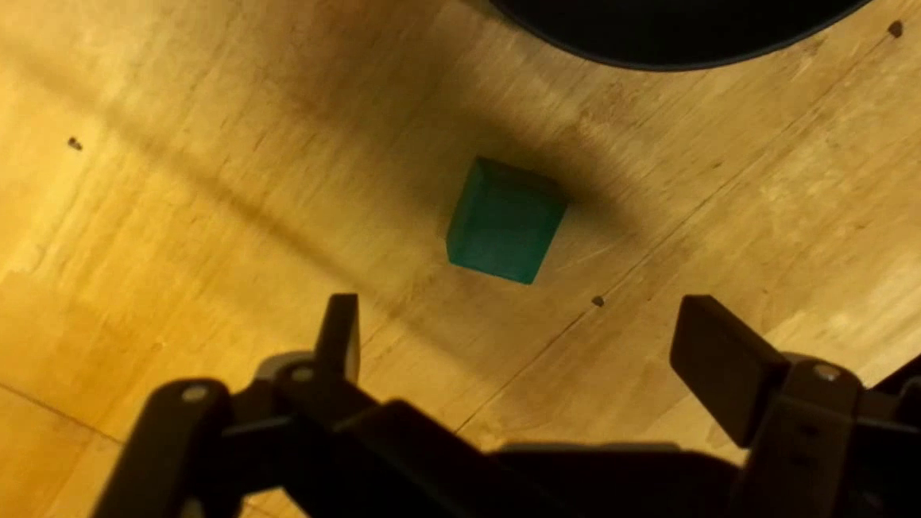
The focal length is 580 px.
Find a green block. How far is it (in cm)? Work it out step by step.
Location: (509, 226)
Opposite edges: (488, 274), (524, 170)
Apparent span = sqrt((524 - 488)^2 + (274 - 170)^2) = 110 px
True span: about 4.3 cm
Distance from the camera = focal length * true span / apparent span = 580 * 4.3 / 110 = 22.7 cm
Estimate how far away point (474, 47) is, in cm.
21.6
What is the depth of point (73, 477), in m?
0.308
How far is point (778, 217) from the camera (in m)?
0.242
